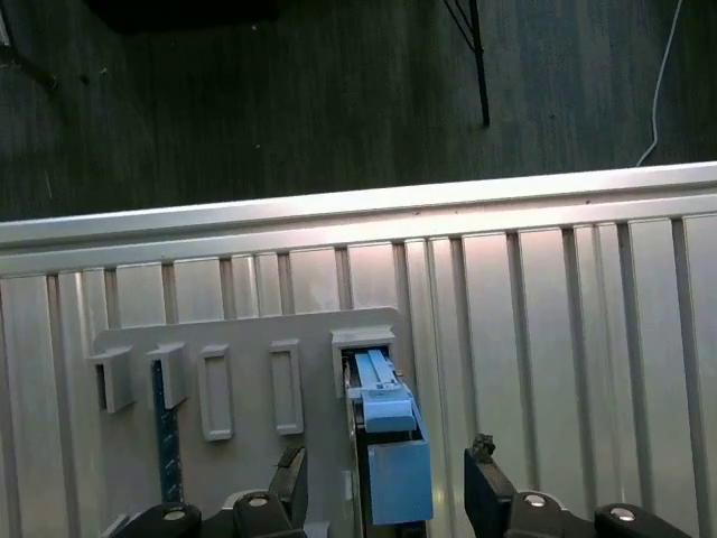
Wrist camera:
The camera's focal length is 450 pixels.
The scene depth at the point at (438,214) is 0.309 m.
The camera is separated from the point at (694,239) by 0.312 m.
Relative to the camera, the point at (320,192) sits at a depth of 1.139 m.
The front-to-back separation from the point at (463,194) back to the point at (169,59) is 0.819 m.
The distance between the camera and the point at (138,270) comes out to 0.301 m.
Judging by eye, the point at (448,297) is 0.307 m from the camera.
